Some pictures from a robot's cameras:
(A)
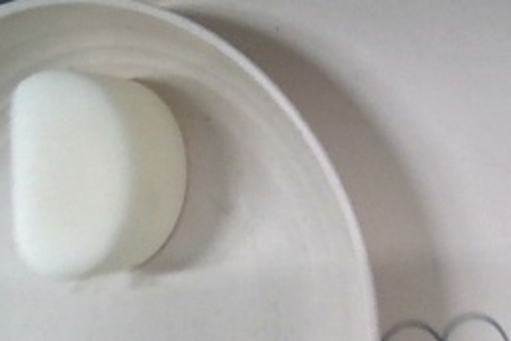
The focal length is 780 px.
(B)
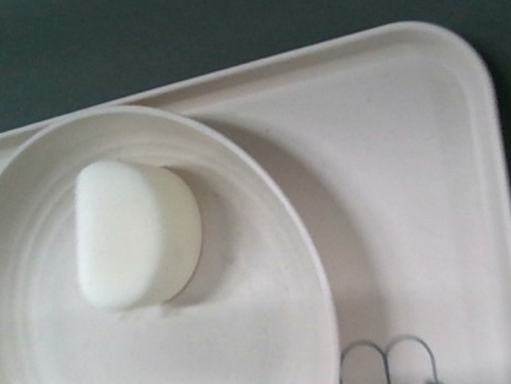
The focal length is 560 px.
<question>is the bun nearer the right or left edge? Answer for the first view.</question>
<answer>left</answer>
